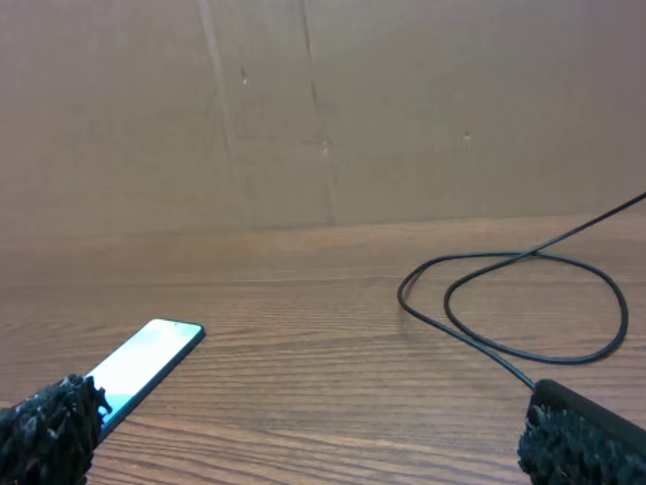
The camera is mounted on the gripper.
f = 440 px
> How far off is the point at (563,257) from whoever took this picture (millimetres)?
about 468 mm
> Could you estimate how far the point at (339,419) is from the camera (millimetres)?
about 324 mm
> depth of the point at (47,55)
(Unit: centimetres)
about 66.2 cm
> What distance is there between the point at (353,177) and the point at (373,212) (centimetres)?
about 5.9 cm
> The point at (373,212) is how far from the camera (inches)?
about 25.0 in
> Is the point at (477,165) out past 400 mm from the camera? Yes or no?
yes
